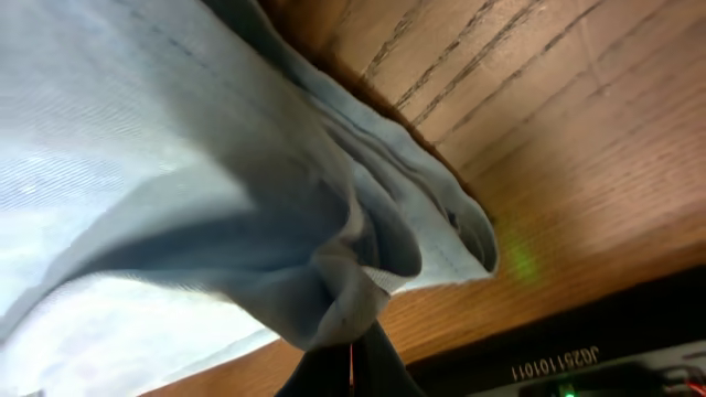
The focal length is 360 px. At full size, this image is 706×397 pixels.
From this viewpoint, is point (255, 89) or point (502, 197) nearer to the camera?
point (255, 89)

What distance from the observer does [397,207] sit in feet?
0.355

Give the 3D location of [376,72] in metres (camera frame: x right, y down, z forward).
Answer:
(0.006, -0.030, 0.085)

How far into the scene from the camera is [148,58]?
7.4 centimetres

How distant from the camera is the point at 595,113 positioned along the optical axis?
0.308 ft

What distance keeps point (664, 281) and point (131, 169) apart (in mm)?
199

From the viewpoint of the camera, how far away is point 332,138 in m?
0.093

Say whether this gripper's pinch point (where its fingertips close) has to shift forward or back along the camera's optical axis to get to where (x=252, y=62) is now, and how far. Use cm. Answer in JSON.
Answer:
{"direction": "back", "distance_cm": 1.7}

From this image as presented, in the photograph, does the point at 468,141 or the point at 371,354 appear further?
the point at 468,141

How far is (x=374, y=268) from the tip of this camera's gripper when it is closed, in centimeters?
2.4

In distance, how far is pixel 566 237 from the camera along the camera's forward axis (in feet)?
0.446

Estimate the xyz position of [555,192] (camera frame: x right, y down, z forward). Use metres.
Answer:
(0.068, -0.002, 0.117)

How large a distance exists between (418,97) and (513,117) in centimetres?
2.7

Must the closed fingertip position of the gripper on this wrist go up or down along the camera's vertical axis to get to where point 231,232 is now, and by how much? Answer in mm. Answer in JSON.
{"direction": "up", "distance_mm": 24}

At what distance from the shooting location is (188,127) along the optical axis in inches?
3.40

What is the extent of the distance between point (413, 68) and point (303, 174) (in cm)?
3.9

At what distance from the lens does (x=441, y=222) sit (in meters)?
0.110

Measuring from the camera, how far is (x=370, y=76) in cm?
8.6

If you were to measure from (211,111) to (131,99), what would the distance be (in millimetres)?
17

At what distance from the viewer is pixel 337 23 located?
0.077m

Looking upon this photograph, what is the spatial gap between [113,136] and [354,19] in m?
0.064

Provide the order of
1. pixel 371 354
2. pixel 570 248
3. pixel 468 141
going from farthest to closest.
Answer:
1. pixel 570 248
2. pixel 468 141
3. pixel 371 354

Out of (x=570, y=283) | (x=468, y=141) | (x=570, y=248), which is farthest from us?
(x=570, y=283)

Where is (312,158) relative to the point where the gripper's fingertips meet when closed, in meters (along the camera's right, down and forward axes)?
(-0.010, -0.045, 0.000)

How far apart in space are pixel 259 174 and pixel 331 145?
0.022m

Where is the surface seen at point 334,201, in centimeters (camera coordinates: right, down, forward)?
(-0.4, 0.1, 10.4)

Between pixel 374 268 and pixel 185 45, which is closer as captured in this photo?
pixel 185 45
